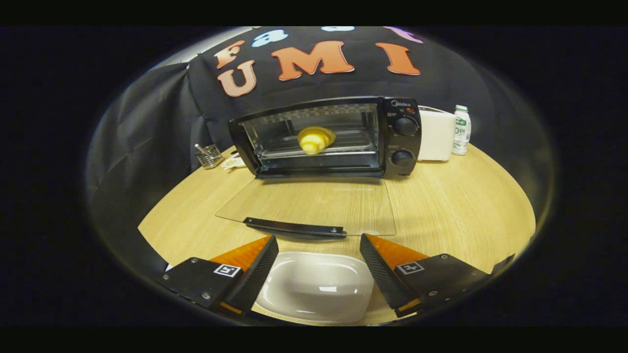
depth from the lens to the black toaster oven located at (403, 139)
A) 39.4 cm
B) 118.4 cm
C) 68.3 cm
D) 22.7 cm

D) 22.7 cm

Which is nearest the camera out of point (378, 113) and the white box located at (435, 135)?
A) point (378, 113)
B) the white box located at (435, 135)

A) point (378, 113)

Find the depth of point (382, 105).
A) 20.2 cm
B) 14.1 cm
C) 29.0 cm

A) 20.2 cm

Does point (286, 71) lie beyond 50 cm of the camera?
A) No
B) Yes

B) Yes

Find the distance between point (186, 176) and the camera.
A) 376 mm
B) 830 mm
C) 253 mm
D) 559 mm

B) 830 mm

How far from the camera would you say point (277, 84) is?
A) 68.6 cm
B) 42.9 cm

A) 68.6 cm

